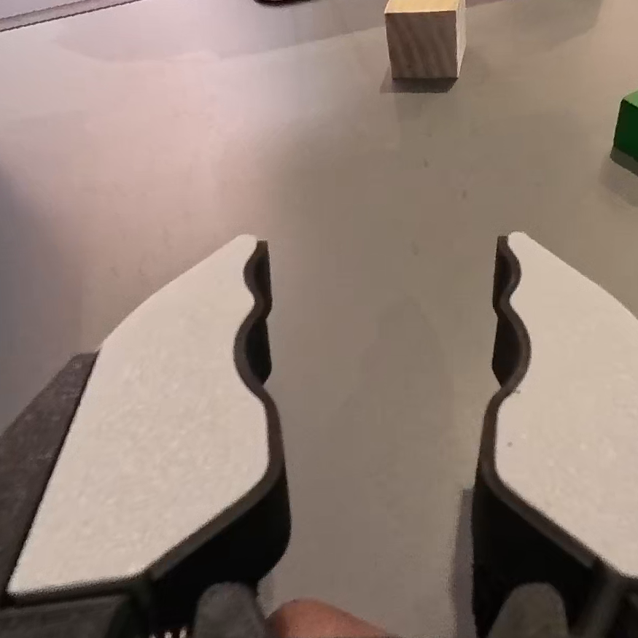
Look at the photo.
**Say which is nearer to the lens: point (x=341, y=88) or point (x=537, y=405). Answer in a sentence.**
I'd say point (x=537, y=405).

**distance camera point (x=200, y=25)
I need it in cm. Tell me briefly.**
Roughly 41.9 cm.

**What's the additional depth of point (x=332, y=421) compared with point (x=510, y=315)? I need it in cm. Answer in a sentence.**
Point (x=332, y=421) is farther by 10.7 cm.

**Work out whether point (x=332, y=583) or point (x=514, y=14) is the more distant one. Answer in a sentence.**
I'd go with point (x=514, y=14).

**distance from point (x=332, y=583) to point (x=514, y=14)? I need it in cm. Tell me briefly.**
About 33.9 cm.

**How far would I have to move to get from point (x=537, y=405) to point (x=341, y=88) in a straight line? I need it in cm. Tell me briefly.**
roughly 29.2 cm

